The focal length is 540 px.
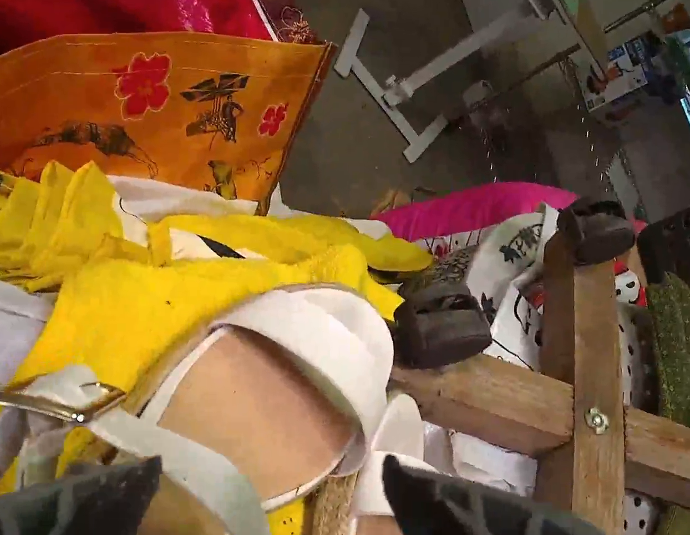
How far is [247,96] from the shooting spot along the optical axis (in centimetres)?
34.6

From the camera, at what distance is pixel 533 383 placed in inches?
12.92

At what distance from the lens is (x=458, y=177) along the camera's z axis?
2.41 meters

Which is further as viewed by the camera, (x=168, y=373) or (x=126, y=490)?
(x=168, y=373)

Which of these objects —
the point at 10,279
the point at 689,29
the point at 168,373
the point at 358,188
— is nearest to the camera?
the point at 168,373

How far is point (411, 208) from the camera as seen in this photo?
3.106ft

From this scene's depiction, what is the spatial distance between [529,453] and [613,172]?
7.194 feet

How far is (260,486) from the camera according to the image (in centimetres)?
21.4

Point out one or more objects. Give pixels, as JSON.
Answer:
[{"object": "buckle", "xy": [71, 402]}]

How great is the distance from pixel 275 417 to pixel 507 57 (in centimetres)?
298.8

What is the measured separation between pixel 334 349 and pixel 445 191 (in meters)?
2.13

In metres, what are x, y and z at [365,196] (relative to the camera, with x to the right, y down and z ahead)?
(0.075, -0.254, 1.907)

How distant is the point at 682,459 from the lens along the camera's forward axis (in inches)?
13.00

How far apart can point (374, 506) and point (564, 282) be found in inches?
9.33

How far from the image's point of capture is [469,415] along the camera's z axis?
1.046 ft

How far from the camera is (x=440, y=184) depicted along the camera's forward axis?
229.0cm

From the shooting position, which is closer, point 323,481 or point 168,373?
point 168,373

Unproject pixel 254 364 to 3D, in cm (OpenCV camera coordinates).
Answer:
(-3.8, 4.1, 23.0)
